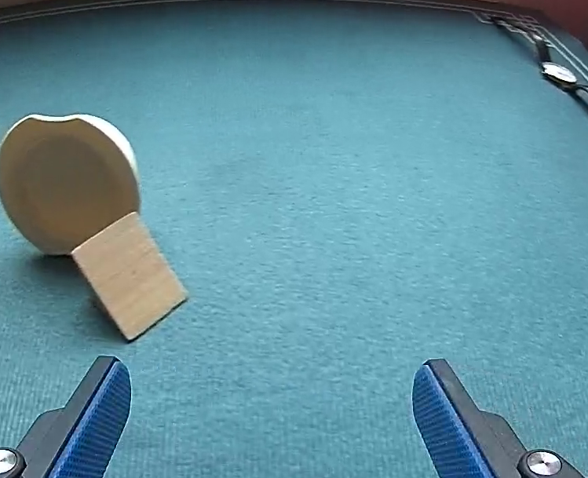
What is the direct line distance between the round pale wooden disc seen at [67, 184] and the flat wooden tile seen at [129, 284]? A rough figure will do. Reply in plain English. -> That's roughly 48 millimetres.
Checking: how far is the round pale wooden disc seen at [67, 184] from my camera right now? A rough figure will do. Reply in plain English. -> Estimated at 176 millimetres.
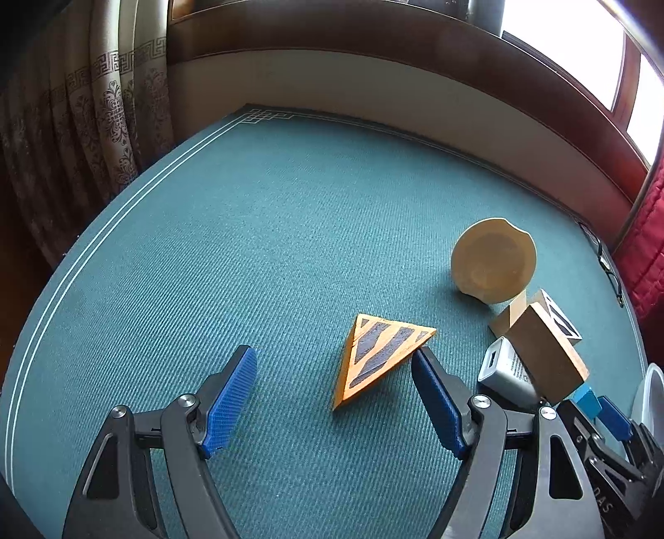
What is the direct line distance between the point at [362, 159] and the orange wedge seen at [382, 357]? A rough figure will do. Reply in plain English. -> That's roughly 247 millimetres.
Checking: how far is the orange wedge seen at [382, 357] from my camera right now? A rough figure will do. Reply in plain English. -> Estimated at 104 millimetres.
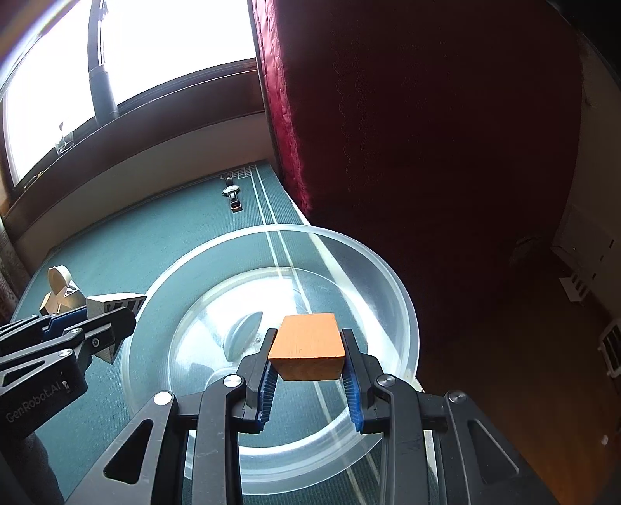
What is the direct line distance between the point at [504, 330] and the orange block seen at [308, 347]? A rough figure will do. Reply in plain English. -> That's roughly 1075 millimetres.
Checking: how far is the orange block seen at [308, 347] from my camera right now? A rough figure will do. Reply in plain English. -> Estimated at 97 millimetres.
